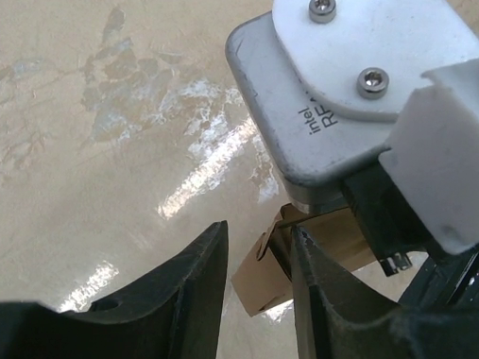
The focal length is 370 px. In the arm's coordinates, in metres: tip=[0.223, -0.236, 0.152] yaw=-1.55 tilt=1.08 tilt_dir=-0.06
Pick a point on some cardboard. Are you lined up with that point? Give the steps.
Cardboard: at (261, 282)
Where the gripper would land if lowered straight down: (258, 231)
Error right in the picture ~ 0.007 m
Error up in the picture ~ -0.022 m
Picture right, in the arm's axes = (cos(yaw), sin(yaw)) = (cos(-1.55), sin(-1.55)) = (0.021, -1.000)
Picture up, in the arm's axes = (-sin(yaw), cos(yaw)) = (1.000, 0.021)
Move = error right * picture right + error up * picture up = 0.007 * (0.021, -1.000) + (-0.022) * (1.000, 0.021) = (-0.022, -0.007) m
New position = tip + move = (0.223, -0.236) + (-0.022, -0.007) = (0.201, -0.243) m
Distance to move = sqrt((-0.022)**2 + (-0.007)**2) = 0.023 m
Lined up (within 0.02 m)? 0.023 >= 0.02, so no
